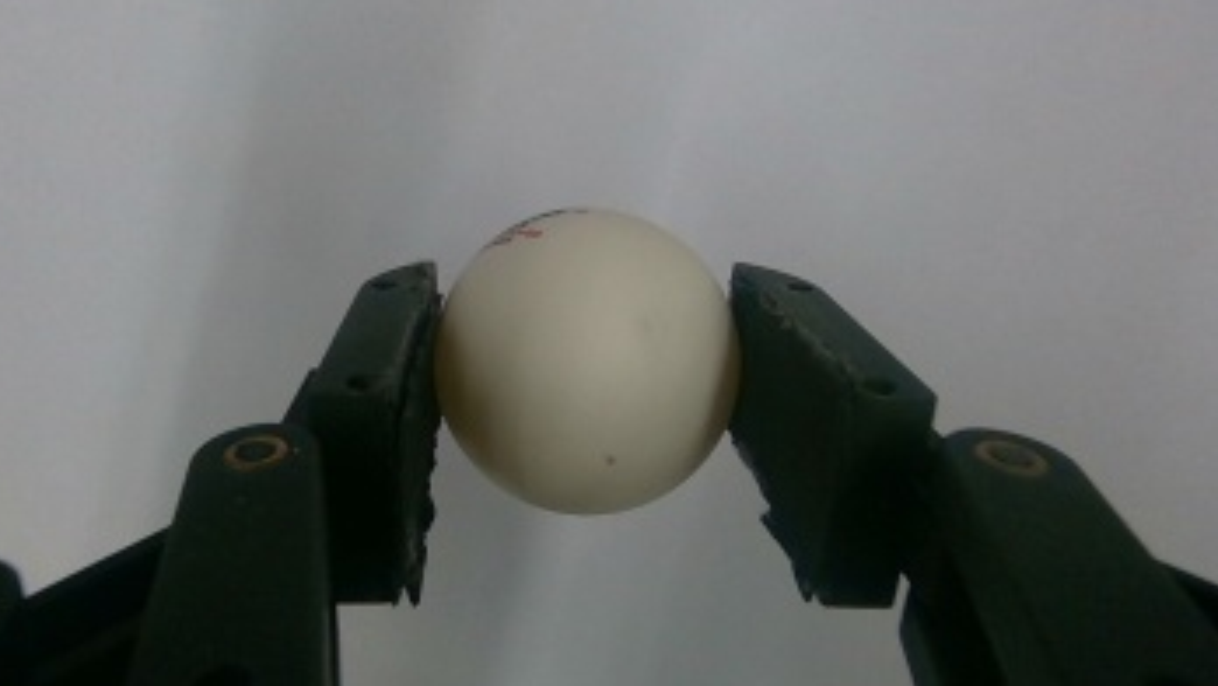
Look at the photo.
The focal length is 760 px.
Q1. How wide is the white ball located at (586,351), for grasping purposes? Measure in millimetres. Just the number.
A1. 35

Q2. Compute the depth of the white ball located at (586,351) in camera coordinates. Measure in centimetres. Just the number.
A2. 7.9

